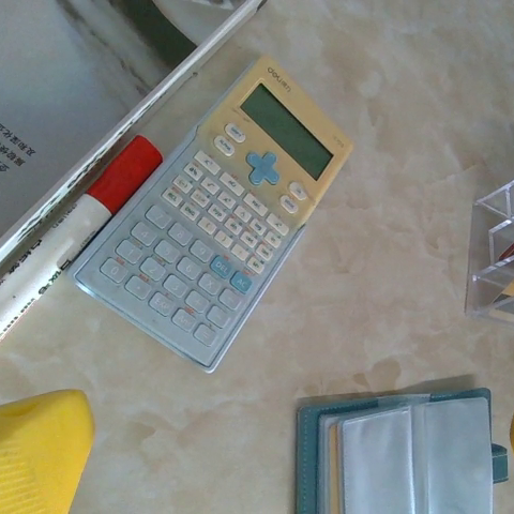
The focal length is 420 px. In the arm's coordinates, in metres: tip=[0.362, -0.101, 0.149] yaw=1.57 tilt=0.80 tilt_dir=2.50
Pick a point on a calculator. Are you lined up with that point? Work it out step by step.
Calculator: pixel (184, 261)
Spot straight below the gripper: (156, 365)
Gap right in the picture ≈ 0.006 m
Gap up in the picture ≈ 0.050 m
Picture right, in the arm's axes = (cos(yaw), sin(yaw)) = (cos(1.57), sin(1.57)) = (0.001, 1.000)
Picture up, in the arm's axes = (-sin(yaw), cos(yaw)) = (-1.000, 0.001)
Move = gap right × picture right + gap up × picture up = 0.006 × (0.001, 1.000) + 0.050 × (-1.000, 0.001) = (-0.050, 0.006) m
Goal = tip + move = (0.362, -0.101) + (-0.050, 0.006) = (0.312, -0.095) m
Length of the move = √((-0.050)² + 0.006²) = 0.050 m
Lined up (within 0.02 m)? 0.050 ≥ 0.02, so no
